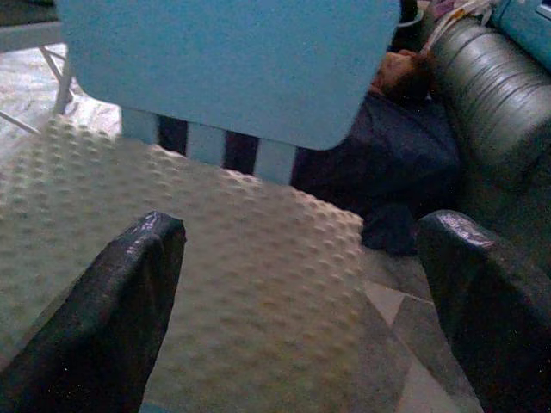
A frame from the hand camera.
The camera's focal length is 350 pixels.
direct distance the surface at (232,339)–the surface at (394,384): 559 millimeters
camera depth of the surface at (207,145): 430 millimeters
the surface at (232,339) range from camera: 283 millimeters
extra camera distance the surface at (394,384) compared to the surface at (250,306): 397 millimeters
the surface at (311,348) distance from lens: 292 millimeters
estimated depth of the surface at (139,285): 72 millimeters
